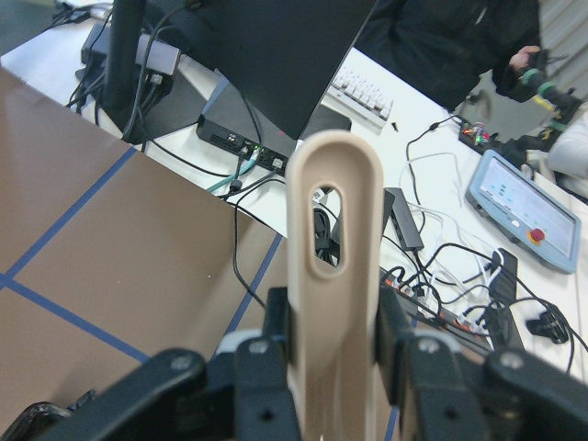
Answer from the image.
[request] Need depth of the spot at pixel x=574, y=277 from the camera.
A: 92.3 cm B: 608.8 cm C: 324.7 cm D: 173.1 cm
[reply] A: 92.3 cm
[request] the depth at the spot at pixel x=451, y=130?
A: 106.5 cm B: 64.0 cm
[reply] A: 106.5 cm
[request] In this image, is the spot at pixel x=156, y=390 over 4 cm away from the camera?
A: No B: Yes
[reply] B: Yes
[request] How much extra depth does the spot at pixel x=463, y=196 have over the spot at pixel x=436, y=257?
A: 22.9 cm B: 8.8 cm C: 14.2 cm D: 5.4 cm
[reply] C: 14.2 cm
